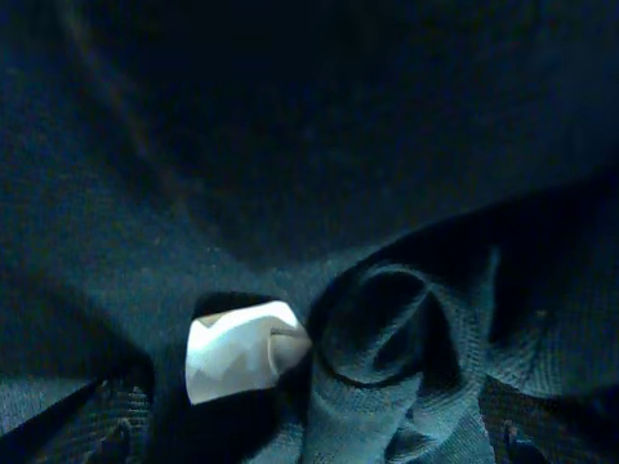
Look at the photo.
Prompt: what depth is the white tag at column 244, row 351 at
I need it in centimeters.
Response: 9.1 centimeters.

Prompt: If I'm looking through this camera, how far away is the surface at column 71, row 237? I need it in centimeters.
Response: 7.6 centimeters.

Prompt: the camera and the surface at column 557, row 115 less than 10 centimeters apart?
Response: Yes.

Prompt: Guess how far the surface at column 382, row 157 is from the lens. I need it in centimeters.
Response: 7.6 centimeters.

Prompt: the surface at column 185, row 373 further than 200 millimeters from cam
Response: No.

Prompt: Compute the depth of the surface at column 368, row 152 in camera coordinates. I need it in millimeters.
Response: 75 millimeters.

